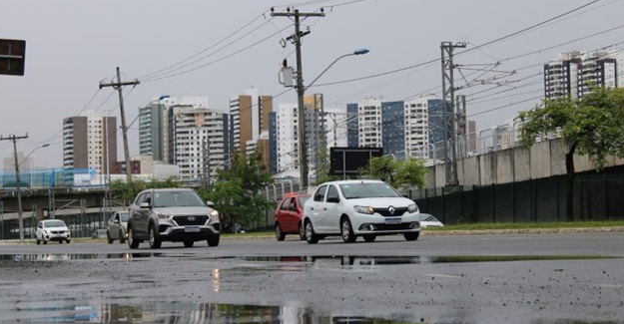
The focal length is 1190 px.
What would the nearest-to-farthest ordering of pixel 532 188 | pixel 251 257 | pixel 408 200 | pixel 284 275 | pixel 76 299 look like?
pixel 76 299 → pixel 284 275 → pixel 251 257 → pixel 408 200 → pixel 532 188

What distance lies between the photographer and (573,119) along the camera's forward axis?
4958cm

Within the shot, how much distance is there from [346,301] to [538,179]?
151 feet

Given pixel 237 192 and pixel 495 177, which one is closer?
pixel 495 177

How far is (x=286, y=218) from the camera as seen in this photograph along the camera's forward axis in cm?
3947

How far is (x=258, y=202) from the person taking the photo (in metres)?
79.2

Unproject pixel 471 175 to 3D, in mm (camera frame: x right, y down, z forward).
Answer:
(8872, 776, 66050)

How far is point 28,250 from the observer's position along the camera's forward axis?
37725 mm

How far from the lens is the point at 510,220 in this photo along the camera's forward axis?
186 ft

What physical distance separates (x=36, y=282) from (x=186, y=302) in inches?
186

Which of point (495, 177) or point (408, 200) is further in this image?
point (495, 177)

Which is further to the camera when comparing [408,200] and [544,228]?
[544,228]

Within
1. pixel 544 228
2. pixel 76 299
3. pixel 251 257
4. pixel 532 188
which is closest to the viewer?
pixel 76 299

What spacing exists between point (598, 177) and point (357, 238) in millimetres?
21714

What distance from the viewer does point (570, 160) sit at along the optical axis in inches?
1942

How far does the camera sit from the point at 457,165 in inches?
2679

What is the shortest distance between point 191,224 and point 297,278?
56.7ft

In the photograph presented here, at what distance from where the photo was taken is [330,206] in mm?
30076

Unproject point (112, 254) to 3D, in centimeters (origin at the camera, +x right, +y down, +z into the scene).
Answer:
(-440, 205, 2622)

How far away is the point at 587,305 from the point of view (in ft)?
30.9

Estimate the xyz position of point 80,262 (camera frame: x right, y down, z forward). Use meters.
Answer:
(-4.17, 1.82, 21.44)

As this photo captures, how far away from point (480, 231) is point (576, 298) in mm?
30104

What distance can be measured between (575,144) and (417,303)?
135 feet
